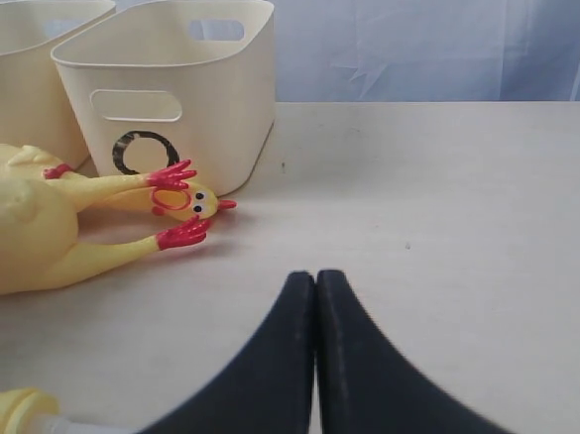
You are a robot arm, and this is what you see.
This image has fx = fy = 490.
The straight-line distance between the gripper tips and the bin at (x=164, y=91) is 13.6 inches.
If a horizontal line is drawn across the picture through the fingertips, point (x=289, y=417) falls below it.
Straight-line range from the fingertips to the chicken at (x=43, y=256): 12.2 inches.
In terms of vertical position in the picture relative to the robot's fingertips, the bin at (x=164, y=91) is further up.
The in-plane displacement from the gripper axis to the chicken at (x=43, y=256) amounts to 7.7 inches left and 4.3 inches down.
